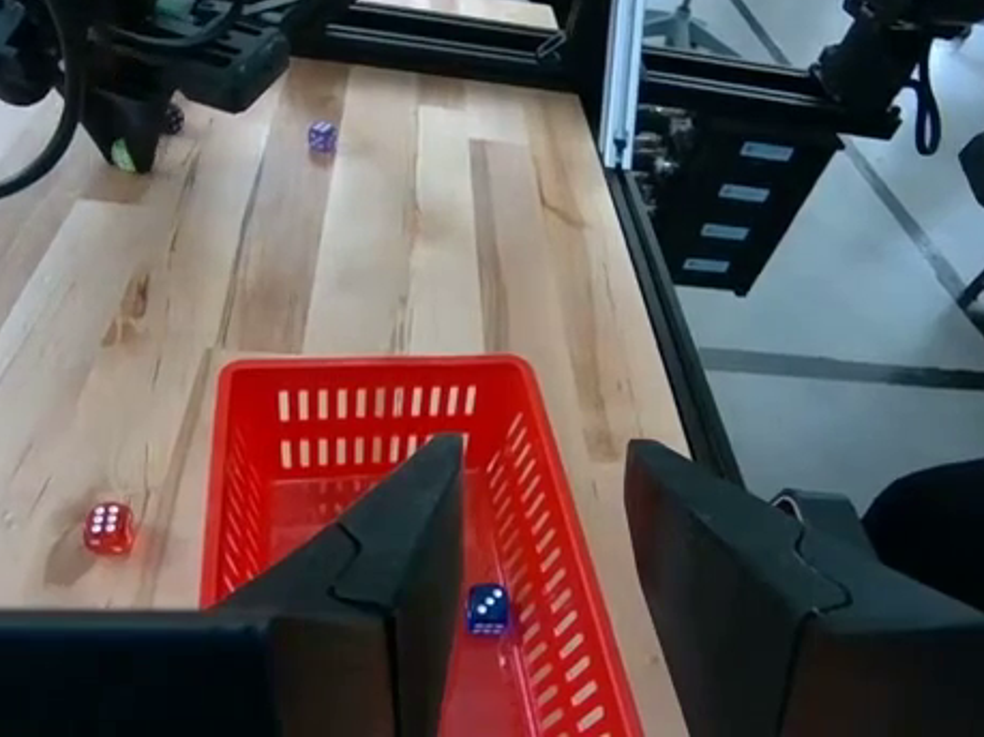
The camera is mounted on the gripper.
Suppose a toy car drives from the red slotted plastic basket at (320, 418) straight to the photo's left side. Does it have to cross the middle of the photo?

no

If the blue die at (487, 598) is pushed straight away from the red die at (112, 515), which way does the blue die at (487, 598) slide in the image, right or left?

right

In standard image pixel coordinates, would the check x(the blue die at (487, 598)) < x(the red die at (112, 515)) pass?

no

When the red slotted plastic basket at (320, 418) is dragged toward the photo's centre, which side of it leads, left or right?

right

